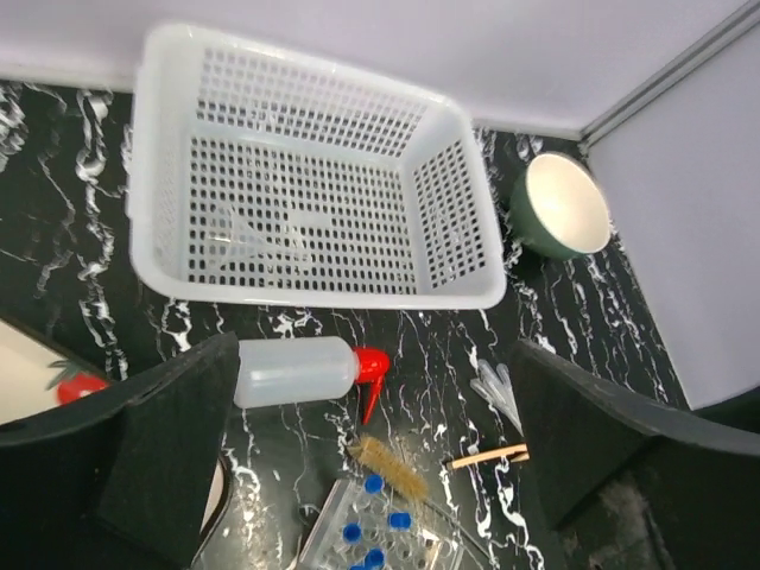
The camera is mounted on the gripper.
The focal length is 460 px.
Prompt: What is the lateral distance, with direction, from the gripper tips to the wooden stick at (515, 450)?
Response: right by 6.1 inches

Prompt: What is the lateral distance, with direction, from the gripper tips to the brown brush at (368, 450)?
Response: left by 0.4 inches

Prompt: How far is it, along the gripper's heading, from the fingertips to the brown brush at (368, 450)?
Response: 3.4 inches

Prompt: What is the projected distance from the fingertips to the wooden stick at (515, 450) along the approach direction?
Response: 4.7 inches

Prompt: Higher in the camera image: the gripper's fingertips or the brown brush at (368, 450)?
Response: the gripper's fingertips

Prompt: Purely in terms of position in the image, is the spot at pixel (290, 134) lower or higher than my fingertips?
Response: higher

